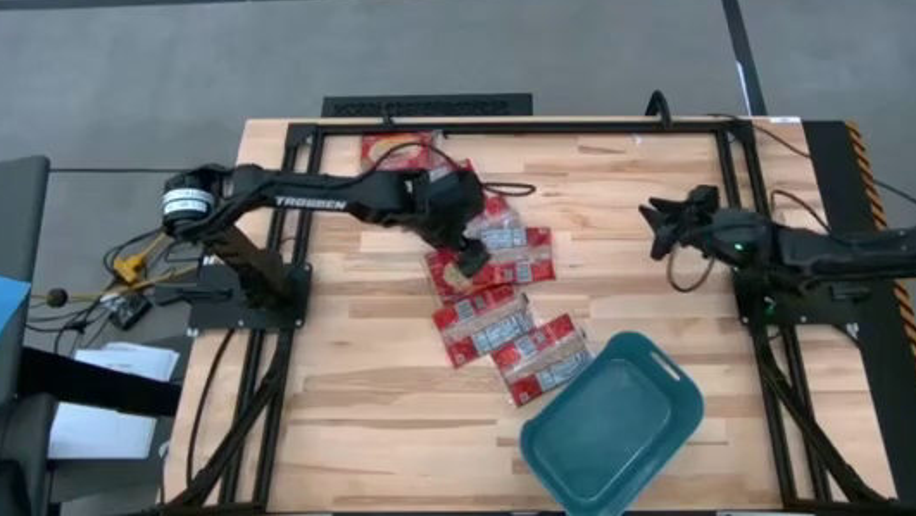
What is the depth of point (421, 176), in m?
0.822
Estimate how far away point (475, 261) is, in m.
0.874
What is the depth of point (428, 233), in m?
0.866
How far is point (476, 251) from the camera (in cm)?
87.9
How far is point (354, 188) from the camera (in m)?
0.751
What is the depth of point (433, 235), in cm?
87.5
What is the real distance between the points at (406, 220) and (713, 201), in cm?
48.8
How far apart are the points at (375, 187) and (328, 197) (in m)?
0.067
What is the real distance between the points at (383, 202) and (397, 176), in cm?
5.0
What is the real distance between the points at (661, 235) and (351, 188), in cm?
47.8
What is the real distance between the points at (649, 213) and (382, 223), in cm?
45.8
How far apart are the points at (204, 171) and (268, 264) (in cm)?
24.3
